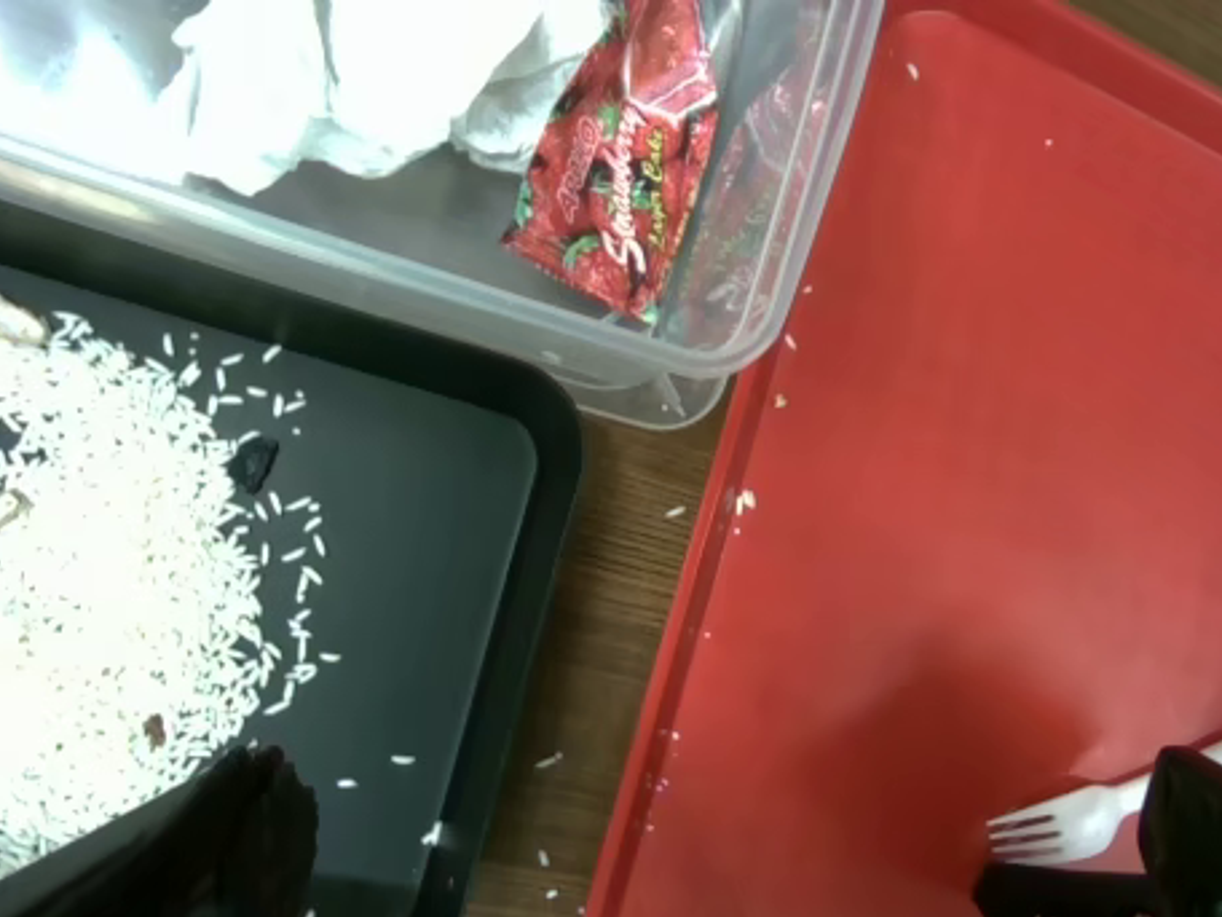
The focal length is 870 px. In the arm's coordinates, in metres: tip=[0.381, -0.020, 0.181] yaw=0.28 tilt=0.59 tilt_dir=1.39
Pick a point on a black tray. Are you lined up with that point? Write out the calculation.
Black tray: pixel (438, 451)
Going straight down, the gripper lands at: (554, 628)
Offset right in the picture: about -0.037 m
Offset up in the picture: about 0.054 m
Picture right, in the arm's axes = (cos(yaw), sin(yaw)) = (cos(0.28), sin(0.28)) = (0.961, 0.276)
Picture up, in the arm's axes = (-sin(yaw), cos(yaw)) = (-0.276, 0.961)
Move = offset right * picture right + offset up * picture up = -0.037 * (0.961, 0.276) + 0.054 * (-0.276, 0.961) = (-0.050, 0.042) m
Target = tip + move = (0.381, -0.020) + (-0.050, 0.042) = (0.331, 0.022) m
Length of the move = sqrt((-0.050)^2 + 0.042^2) = 0.065 m
Lined up (within 0.02 m)? 0.065 >= 0.02, so no
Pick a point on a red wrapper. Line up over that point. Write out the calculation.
Red wrapper: pixel (628, 138)
Going straight down, the gripper lands at: (554, 628)
Offset right in the picture: about 0.016 m
Offset up in the picture: about 0.155 m
Picture right, in the arm's axes = (cos(yaw), sin(yaw)) = (cos(0.28), sin(0.28)) = (0.961, 0.276)
Picture up, in the arm's axes = (-sin(yaw), cos(yaw)) = (-0.276, 0.961)
Move = offset right * picture right + offset up * picture up = 0.016 * (0.961, 0.276) + 0.155 * (-0.276, 0.961) = (-0.027, 0.153) m
Target = tip + move = (0.381, -0.020) + (-0.027, 0.153) = (0.354, 0.133) m
Length of the move = sqrt((-0.027)^2 + 0.153^2) = 0.155 m
Lined up before moving (within 0.02 m)? 0.155 >= 0.02, so no
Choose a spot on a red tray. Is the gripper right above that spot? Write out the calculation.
Red tray: pixel (1067, 446)
Going straight down, the gripper lands at: (554, 628)
Offset right in the picture: about 0.193 m
Offset up in the picture: about 0.067 m
Picture right, in the arm's axes = (cos(yaw), sin(yaw)) = (cos(0.28), sin(0.28)) = (0.961, 0.276)
Picture up, in the arm's axes = (-sin(yaw), cos(yaw)) = (-0.276, 0.961)
Move = offset right * picture right + offset up * picture up = 0.193 * (0.961, 0.276) + 0.067 * (-0.276, 0.961) = (0.167, 0.118) m
Target = tip + move = (0.381, -0.020) + (0.167, 0.118) = (0.548, 0.098) m
Length of the move = sqrt(0.167^2 + 0.118^2) = 0.204 m
Lined up (within 0.02 m)? 0.204 >= 0.02, so no
